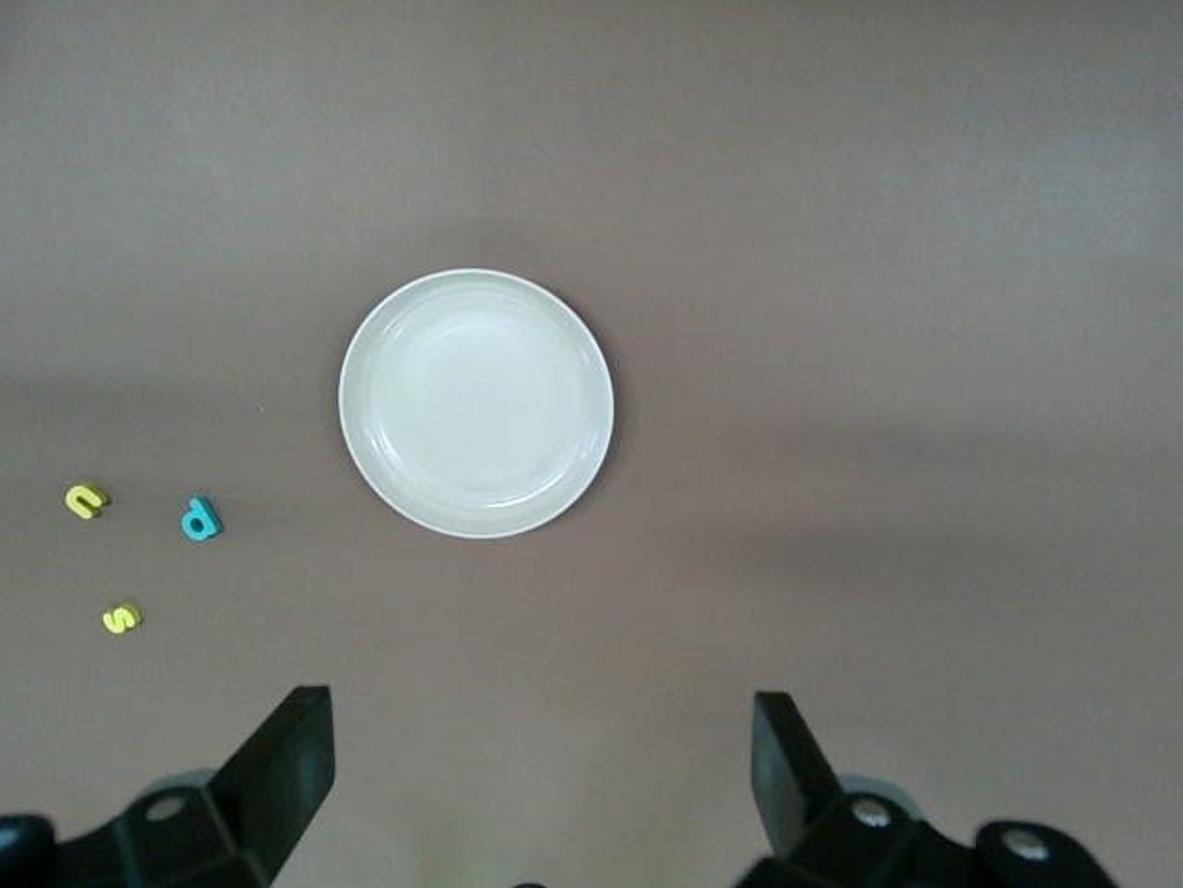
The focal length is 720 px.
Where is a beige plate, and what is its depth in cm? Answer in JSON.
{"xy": [477, 402], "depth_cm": 54.0}
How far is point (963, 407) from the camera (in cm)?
54.0
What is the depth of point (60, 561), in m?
0.58
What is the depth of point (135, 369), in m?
0.54
